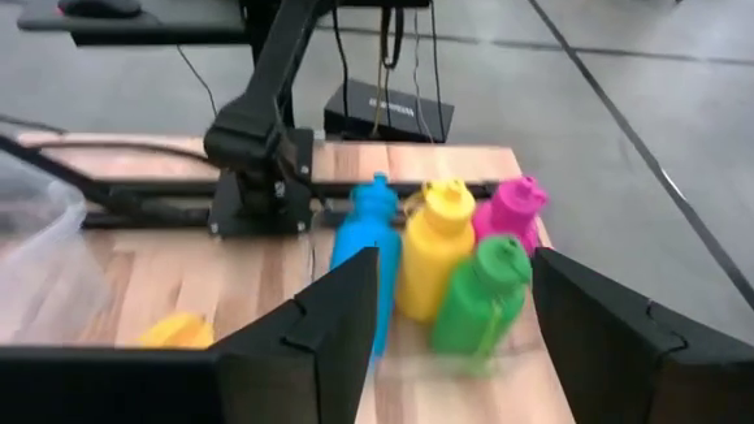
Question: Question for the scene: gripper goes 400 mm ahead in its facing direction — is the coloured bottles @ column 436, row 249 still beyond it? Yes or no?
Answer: no

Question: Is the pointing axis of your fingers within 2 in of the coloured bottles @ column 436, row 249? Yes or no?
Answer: no

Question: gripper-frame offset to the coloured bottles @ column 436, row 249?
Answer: 8 mm right, then 141 mm down, then 269 mm forward

